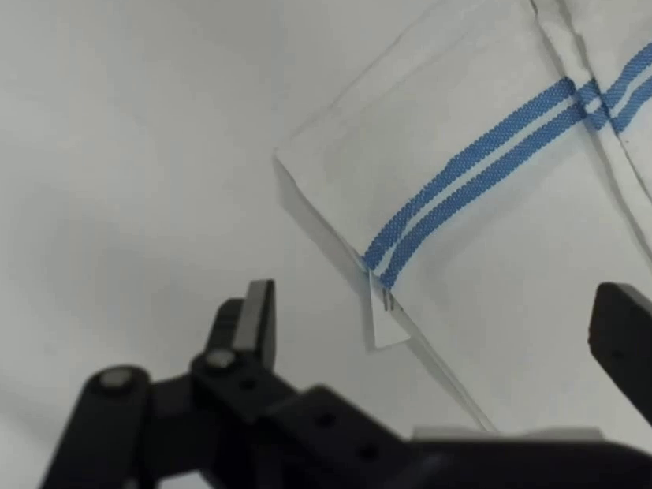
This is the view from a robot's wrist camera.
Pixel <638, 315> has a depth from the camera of 0.141 m.
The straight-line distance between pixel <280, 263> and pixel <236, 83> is 0.084 m.
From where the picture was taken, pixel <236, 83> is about 0.251 m away.
